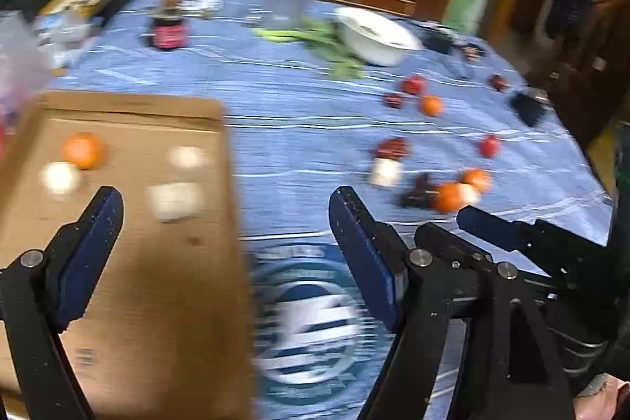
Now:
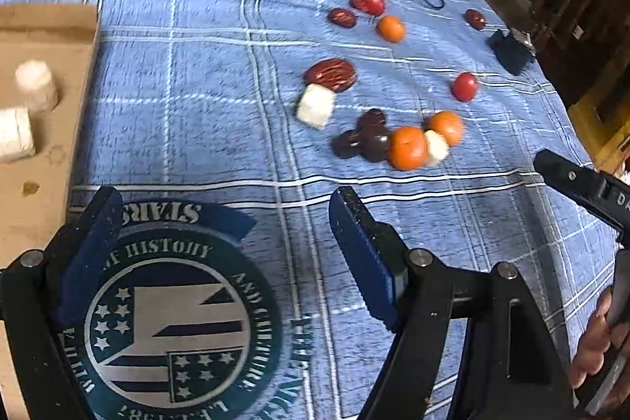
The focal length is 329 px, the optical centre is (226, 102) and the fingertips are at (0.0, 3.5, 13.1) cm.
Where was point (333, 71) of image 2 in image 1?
[394, 146]
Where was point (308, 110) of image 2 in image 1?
[381, 177]
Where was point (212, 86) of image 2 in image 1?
[311, 162]
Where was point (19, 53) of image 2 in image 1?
[154, 135]
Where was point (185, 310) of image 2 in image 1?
[316, 314]
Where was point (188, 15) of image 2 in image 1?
[282, 106]
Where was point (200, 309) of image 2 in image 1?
[326, 312]
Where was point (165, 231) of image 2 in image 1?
[297, 264]
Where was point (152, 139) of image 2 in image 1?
[277, 202]
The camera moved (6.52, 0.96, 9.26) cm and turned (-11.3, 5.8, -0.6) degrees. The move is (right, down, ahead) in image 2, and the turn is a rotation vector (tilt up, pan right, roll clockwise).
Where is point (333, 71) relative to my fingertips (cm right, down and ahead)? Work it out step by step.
In image 1: (394, 146)
Lens distortion: too large to triangulate
Depth ≈ 25.4 cm
Right of the camera ≈ 8.6 cm
Down from the camera ≈ -2.5 cm
Offset = (right, down, depth) − fingertips = (8.6, -2.5, 25.4) − (0.0, 3.5, 13.1) = (8.6, -6.0, 12.3) cm
Would the fingertips close on that exact spot? no
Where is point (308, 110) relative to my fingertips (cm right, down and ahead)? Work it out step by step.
In image 1: (381, 177)
Lens distortion: too large to triangulate
Depth ≈ 22.8 cm
Right of the camera = (x − centre x) × depth / focal length = (308 − 226) × 22.8 / 329 = 5.7 cm
Down from the camera = (y − centre y) × depth / focal length = (110 − 102) × 22.8 / 329 = 0.6 cm
Offset = (right, down, depth) − fingertips = (5.7, 0.6, 22.8) − (0.0, 3.5, 13.1) = (5.7, -2.9, 9.7) cm
Would the fingertips close on that exact spot? no
